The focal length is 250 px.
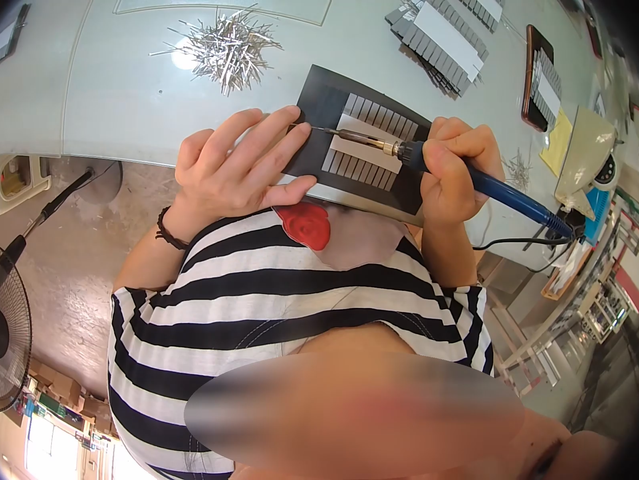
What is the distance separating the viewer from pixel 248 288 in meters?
0.185

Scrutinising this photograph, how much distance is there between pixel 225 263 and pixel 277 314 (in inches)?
2.37

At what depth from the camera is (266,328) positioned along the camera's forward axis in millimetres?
176

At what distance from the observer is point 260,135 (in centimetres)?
15.6

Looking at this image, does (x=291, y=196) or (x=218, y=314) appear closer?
(x=218, y=314)

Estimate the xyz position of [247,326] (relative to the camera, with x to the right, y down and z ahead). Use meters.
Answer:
(-0.053, 0.064, 0.169)

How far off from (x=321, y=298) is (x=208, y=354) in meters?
0.101

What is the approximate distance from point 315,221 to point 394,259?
0.274ft

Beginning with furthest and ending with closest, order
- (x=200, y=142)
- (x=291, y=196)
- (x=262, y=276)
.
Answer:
(x=291, y=196) > (x=262, y=276) > (x=200, y=142)

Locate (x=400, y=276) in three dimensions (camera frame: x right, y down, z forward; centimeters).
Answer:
(7.9, 3.5, 22.6)

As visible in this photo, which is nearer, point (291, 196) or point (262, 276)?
point (262, 276)

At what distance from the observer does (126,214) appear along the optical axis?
938 mm

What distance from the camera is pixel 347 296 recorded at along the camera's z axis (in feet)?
0.663

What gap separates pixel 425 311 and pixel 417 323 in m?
0.018

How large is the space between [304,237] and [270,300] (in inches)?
2.52

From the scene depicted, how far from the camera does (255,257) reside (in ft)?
0.649

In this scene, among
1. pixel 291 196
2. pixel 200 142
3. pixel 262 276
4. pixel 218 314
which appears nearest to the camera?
pixel 200 142

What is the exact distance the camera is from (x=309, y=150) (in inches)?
8.48

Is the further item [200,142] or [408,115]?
[408,115]

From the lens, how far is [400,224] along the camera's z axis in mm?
259

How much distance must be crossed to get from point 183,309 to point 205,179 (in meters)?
0.107

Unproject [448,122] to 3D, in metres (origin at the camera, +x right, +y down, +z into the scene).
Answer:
(0.095, -0.085, 0.145)

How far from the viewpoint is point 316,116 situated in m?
0.195
